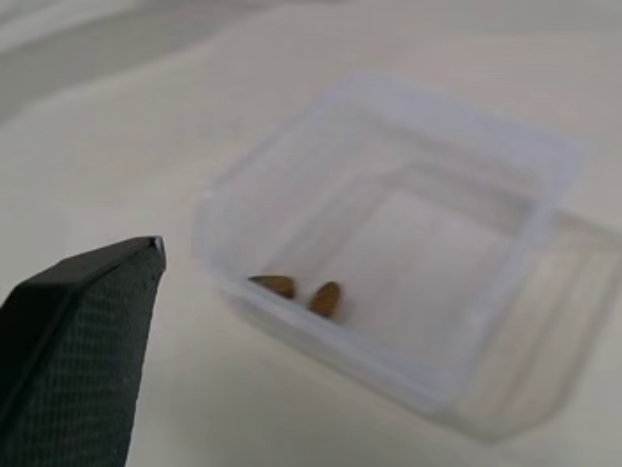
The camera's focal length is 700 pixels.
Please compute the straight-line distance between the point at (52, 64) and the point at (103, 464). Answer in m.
0.347m
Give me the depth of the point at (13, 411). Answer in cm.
6.3cm
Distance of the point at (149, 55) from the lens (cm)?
39.0cm
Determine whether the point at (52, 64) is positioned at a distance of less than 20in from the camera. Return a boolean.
true
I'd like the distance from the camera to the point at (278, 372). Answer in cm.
23.8cm
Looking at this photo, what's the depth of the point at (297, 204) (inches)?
11.8in
